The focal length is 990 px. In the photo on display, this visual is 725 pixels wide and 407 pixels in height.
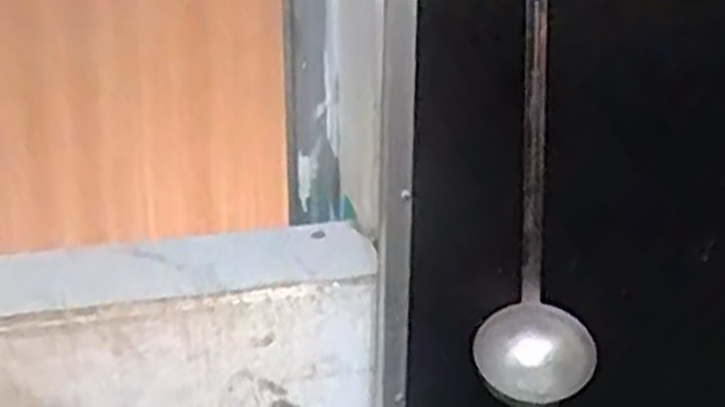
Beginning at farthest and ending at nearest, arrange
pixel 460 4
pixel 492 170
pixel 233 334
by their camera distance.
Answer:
pixel 233 334 > pixel 492 170 > pixel 460 4

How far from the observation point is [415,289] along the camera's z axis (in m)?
0.76

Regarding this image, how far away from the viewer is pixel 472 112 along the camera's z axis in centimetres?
70.3

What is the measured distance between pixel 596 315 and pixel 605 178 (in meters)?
0.12

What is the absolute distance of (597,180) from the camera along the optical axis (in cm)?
74.9

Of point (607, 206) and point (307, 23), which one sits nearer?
point (607, 206)

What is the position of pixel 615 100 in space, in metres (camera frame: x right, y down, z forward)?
(0.186, -0.076, 0.722)

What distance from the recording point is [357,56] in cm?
89.8

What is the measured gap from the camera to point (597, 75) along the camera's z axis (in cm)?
70.6

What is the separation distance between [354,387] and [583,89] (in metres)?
0.33

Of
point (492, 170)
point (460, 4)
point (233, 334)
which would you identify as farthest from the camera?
point (233, 334)

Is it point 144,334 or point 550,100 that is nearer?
point 550,100

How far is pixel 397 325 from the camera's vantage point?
76.7 centimetres

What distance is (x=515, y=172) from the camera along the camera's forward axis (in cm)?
72.6

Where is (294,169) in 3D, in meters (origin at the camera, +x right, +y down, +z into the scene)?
(-0.064, -0.032, 0.939)

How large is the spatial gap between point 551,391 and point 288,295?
0.720 feet

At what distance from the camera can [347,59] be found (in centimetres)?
89.7

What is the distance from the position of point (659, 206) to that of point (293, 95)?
0.35 m

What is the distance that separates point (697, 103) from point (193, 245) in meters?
0.43

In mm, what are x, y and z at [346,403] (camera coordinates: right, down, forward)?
(-14, 172, 857)

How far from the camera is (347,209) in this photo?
3.094 feet

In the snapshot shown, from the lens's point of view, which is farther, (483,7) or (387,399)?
(387,399)

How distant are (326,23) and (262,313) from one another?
0.27 m
